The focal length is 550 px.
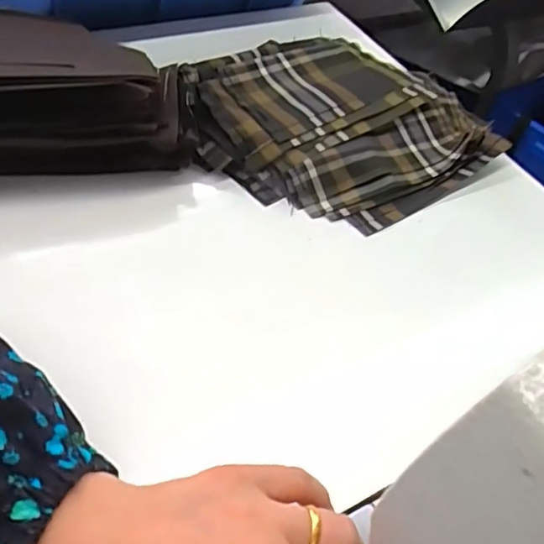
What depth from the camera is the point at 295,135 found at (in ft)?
1.47

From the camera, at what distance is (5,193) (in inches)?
16.18

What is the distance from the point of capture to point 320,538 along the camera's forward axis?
22.9cm

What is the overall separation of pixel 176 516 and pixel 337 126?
34.2 cm

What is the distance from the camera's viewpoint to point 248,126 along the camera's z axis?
442 mm

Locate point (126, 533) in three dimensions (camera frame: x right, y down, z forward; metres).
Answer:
(-0.057, 0.103, 0.217)

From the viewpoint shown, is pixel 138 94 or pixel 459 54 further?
pixel 459 54

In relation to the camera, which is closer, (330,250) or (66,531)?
(66,531)

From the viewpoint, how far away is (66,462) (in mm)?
233

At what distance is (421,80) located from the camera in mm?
533

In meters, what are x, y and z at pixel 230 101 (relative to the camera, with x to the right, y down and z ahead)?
(-0.034, -0.141, 0.458)

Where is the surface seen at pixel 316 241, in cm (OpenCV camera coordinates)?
(3.4, -2.4, 42.9)

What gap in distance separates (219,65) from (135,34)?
0.16 metres

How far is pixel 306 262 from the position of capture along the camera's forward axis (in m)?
0.42

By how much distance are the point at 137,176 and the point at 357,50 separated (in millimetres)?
271

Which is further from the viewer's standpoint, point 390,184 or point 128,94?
point 390,184

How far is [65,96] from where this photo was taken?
379mm

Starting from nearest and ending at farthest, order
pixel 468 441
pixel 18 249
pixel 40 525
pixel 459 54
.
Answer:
pixel 468 441 → pixel 40 525 → pixel 18 249 → pixel 459 54

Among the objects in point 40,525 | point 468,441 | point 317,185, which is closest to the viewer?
point 468,441

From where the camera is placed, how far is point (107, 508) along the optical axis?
8.83 inches

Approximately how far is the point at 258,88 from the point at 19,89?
0.633 ft

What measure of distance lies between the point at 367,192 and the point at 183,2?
0.33 metres

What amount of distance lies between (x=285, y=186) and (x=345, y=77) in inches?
5.67
